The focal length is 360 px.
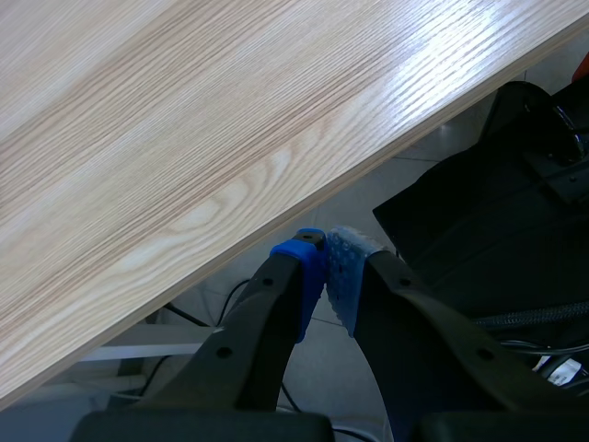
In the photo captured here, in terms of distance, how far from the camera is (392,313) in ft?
0.281

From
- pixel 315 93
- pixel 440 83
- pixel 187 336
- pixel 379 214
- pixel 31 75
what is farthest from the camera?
pixel 187 336

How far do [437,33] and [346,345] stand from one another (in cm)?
78.8

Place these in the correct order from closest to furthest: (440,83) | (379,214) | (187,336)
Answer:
(440,83), (379,214), (187,336)

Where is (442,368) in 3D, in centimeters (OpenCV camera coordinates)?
(2.7, 2.6, 6.8)

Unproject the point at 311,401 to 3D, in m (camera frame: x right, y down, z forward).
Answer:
(0.034, 0.419, 0.873)

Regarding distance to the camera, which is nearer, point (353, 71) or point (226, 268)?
point (353, 71)

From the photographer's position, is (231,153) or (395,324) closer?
(395,324)

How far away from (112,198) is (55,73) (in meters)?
0.151

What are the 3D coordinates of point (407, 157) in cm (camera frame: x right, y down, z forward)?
(27.8, -17.8, 91.4)

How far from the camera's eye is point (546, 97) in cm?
35.3

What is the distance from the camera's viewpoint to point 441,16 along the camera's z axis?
0.197 m

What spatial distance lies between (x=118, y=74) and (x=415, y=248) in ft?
1.055

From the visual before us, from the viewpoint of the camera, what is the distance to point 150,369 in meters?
1.019

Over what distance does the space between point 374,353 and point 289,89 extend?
0.172m

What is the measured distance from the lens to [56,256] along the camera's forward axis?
0.820ft

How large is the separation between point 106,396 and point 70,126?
892 millimetres

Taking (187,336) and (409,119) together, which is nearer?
(409,119)

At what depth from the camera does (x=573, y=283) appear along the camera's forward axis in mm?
330

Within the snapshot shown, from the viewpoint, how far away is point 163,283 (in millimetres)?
214

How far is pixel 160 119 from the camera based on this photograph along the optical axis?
25.0cm

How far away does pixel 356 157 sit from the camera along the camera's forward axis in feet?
0.634

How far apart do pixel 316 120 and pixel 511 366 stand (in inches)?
6.75
